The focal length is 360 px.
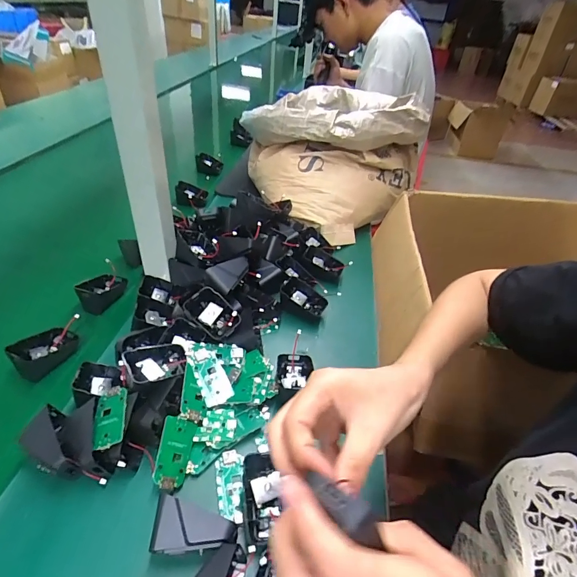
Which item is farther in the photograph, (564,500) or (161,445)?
(161,445)

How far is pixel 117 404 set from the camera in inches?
14.14

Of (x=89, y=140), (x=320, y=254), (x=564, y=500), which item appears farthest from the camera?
(x=89, y=140)

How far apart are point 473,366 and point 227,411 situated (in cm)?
31.1

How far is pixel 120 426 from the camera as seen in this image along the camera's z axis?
1.119ft

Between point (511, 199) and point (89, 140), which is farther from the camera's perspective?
point (89, 140)

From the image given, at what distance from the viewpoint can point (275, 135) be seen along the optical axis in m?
0.794

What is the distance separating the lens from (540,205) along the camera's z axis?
0.652 m

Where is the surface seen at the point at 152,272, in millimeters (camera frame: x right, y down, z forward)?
(-198, -23, 528)

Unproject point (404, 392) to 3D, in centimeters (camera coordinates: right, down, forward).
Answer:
(8.1, 7.2, 25.2)

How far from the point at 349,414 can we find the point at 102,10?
1.363 feet

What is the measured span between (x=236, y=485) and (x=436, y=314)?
255 millimetres

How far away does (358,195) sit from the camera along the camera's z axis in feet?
2.384

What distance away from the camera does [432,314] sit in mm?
365

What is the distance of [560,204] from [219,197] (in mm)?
673

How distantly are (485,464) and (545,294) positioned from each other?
29.1 cm

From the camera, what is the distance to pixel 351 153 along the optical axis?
2.375ft

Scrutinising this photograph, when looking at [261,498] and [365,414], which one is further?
[261,498]

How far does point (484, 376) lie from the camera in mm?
459

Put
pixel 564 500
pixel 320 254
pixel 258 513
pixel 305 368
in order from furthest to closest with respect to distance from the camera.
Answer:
pixel 320 254 → pixel 305 368 → pixel 258 513 → pixel 564 500

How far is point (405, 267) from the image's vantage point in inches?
27.36

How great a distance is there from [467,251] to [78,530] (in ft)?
2.339

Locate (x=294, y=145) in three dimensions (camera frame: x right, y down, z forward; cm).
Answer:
(1.3, -30.5, 77.5)
